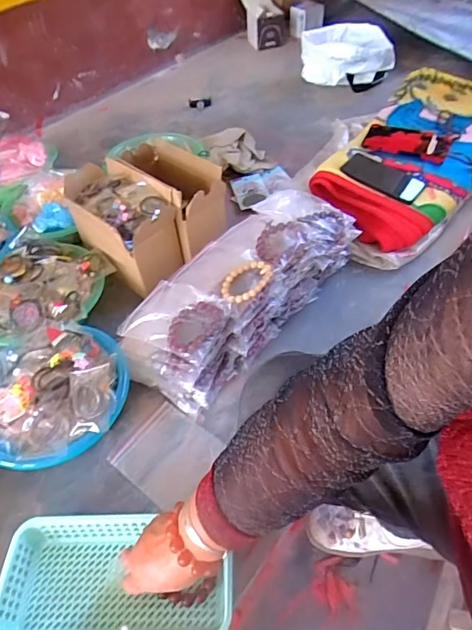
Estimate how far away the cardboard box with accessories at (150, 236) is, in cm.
84.9
